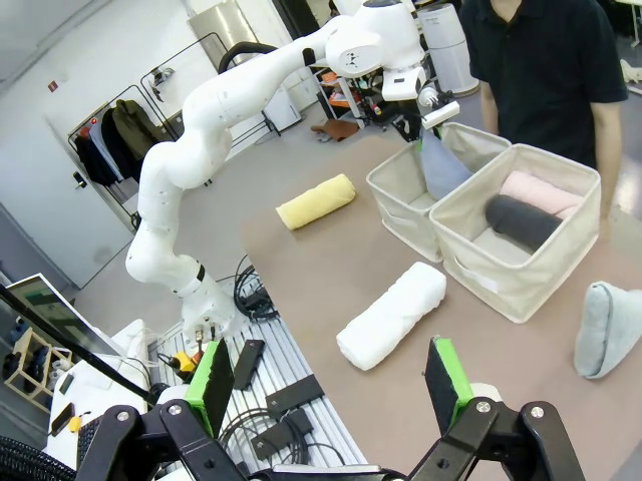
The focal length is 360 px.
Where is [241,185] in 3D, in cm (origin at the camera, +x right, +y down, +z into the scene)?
(-84.2, -62.0, 352.2)

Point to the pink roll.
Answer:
[539,191]

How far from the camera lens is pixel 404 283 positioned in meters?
0.640

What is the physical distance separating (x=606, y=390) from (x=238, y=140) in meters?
4.305

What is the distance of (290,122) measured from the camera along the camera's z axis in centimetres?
410.2

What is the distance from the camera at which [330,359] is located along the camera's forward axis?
676 mm

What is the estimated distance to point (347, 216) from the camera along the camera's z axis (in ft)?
3.198

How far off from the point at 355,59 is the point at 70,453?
52.90 inches

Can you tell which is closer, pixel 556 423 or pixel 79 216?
pixel 556 423

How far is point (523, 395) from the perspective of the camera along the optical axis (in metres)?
0.469

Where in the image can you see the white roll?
(391, 314)

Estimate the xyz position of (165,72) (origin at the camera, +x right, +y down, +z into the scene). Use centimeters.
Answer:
(-175.2, -191.3, 338.5)

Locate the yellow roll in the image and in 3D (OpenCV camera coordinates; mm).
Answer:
(316, 200), at (-25, -127, 969)

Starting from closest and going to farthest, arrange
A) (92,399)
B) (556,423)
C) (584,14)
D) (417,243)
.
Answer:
(556,423), (584,14), (417,243), (92,399)

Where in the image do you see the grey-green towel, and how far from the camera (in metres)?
(604,327), 0.353 metres

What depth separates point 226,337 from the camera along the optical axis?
103.7 cm

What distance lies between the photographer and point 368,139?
1.244m

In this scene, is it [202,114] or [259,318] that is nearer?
[202,114]

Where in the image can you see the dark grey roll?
(521,221)

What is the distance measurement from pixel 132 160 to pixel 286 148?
171.4cm

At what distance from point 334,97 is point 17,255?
383.1 cm

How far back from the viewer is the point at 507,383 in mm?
495
